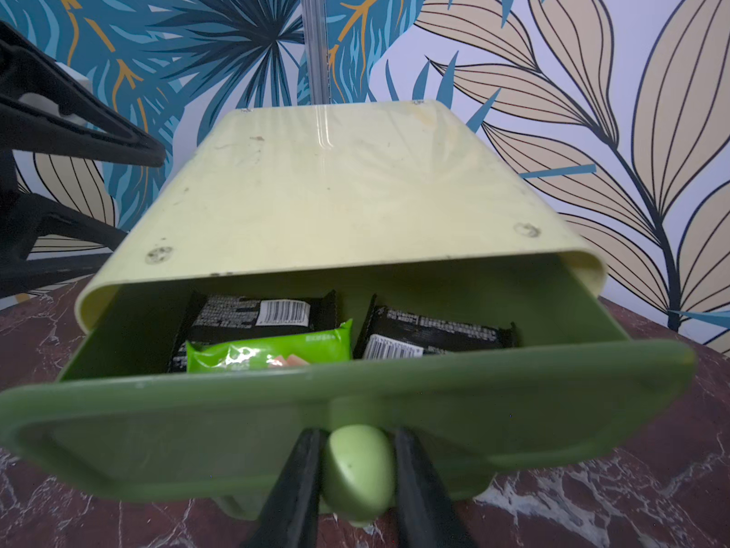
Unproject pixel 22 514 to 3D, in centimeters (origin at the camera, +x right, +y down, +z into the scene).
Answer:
(-27.2, 17.8, 23.8)

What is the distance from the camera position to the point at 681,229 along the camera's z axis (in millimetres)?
351

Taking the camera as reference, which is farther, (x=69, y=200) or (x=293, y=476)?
(x=69, y=200)

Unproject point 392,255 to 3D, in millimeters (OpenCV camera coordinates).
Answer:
(10, -6, 111)

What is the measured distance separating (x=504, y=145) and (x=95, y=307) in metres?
0.489

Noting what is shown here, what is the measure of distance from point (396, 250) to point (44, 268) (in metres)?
0.196

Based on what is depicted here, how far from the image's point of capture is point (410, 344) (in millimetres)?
143

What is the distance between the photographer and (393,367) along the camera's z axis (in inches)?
3.13

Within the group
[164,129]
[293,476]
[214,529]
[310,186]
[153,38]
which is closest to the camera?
[293,476]

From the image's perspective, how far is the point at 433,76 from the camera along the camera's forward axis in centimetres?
48.0

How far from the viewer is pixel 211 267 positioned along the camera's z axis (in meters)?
0.107

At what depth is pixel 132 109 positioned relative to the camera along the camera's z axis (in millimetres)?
459

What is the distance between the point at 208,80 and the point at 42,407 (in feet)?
1.928

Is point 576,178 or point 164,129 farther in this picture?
point 164,129

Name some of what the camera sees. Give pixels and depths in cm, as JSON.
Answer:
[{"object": "bright green packet", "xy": [267, 353], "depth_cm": 12.3}]

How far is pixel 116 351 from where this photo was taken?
0.384ft

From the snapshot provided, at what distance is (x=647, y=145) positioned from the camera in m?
0.343

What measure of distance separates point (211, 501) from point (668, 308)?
0.530 m
